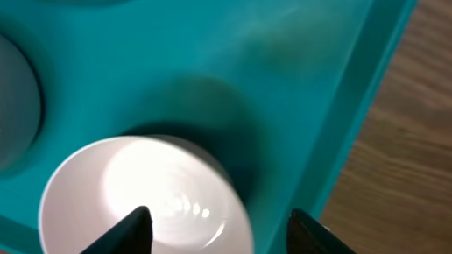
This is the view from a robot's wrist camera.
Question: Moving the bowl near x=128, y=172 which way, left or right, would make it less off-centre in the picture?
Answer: right

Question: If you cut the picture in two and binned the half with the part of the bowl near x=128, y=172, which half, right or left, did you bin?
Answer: left

